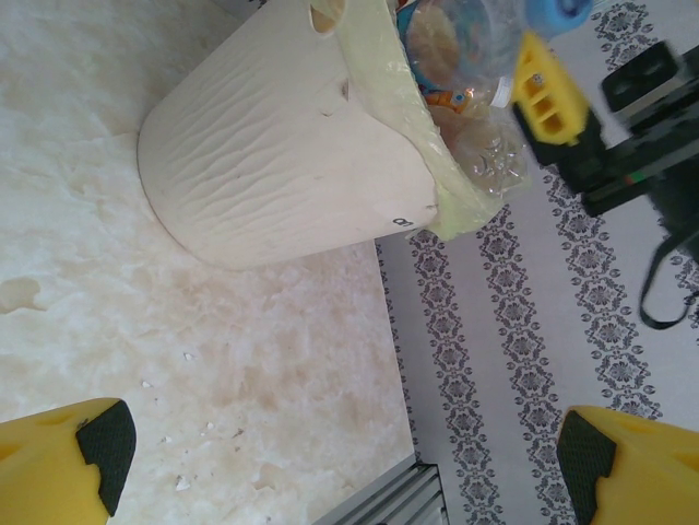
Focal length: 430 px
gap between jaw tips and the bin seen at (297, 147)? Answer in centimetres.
About 25.7 centimetres.

